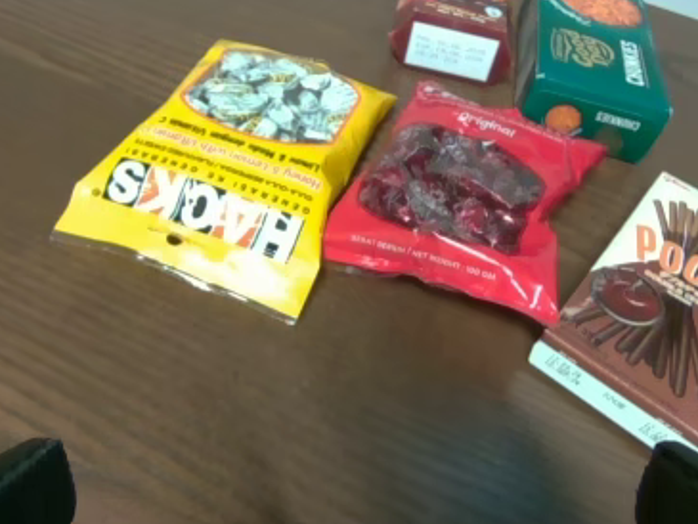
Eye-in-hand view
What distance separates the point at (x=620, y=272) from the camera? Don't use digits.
eleven inches
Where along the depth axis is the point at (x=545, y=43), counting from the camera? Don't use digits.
fourteen inches
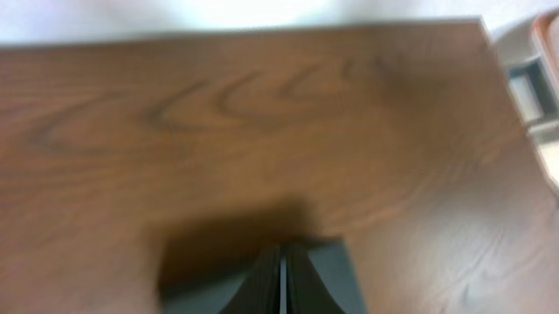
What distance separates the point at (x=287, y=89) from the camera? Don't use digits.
eighteen inches
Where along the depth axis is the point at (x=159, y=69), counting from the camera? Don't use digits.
fourteen inches
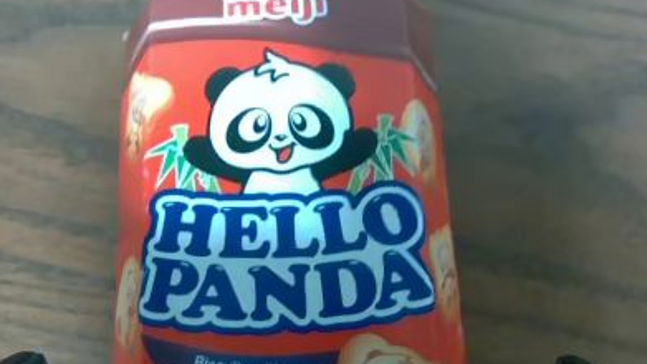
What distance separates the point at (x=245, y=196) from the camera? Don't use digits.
four inches
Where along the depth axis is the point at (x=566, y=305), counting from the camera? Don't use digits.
six inches
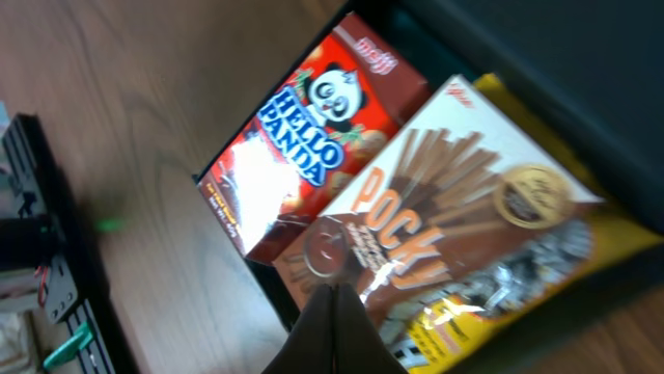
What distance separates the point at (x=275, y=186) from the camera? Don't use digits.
eight inches
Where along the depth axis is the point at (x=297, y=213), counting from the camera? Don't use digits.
seven inches
